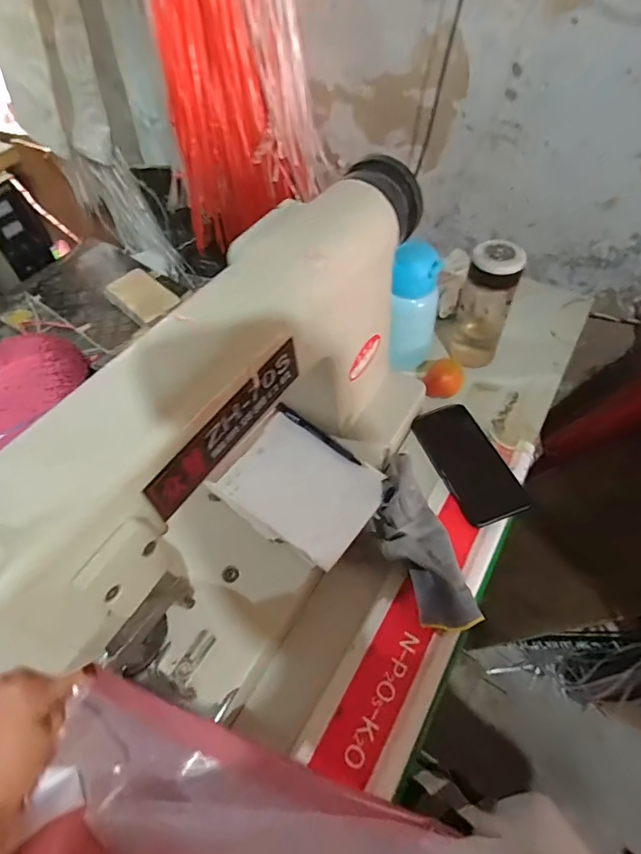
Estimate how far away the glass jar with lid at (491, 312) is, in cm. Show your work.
Edge pixels: (504, 239), (462, 367)
Real size ≈ 18.8 cm
Size in pixels = √((504 − 462)² + (367 − 239)²) = 135 px
Focal length ≈ 460 px
Distance from the camera = focal length × real size / size in pixels = 460 × 18.8 / 135 = 64.1 cm
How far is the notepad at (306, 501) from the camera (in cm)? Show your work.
Edge pixels: (246, 449), (359, 534)
Real size ≈ 16.2 cm
Size in pixels = √((359 − 246)² + (534 − 449)²) = 141 px
Distance from the camera = focal length × real size / size in pixels = 460 × 16.2 / 141 = 52.9 cm
